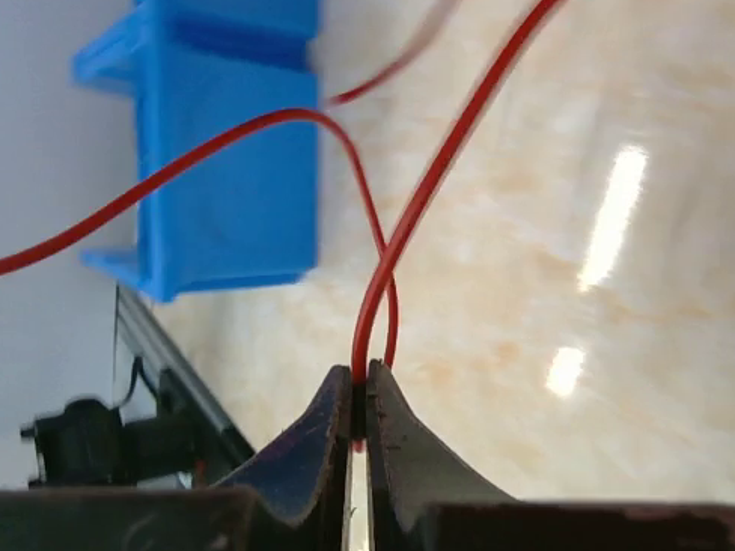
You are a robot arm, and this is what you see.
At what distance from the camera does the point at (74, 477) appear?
It's roughly 498 millimetres from the lens.

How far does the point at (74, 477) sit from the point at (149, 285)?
That's roughly 260 millimetres.

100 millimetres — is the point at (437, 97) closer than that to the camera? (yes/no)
no

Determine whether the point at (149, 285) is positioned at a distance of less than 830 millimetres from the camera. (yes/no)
yes

